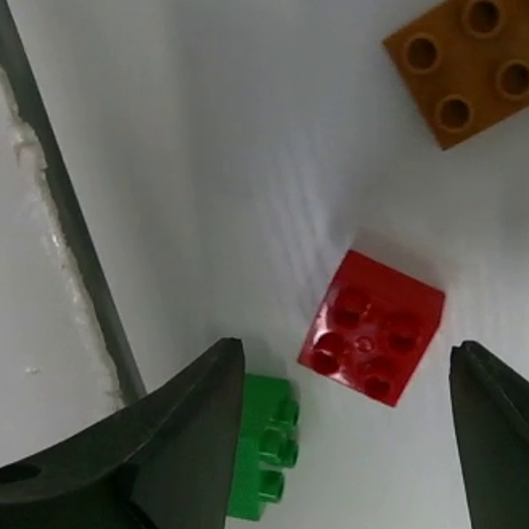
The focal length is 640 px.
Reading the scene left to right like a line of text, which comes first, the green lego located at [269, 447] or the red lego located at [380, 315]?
The green lego
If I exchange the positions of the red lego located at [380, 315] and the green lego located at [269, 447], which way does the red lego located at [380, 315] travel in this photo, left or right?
Left
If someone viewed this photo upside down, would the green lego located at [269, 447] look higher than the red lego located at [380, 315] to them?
Yes
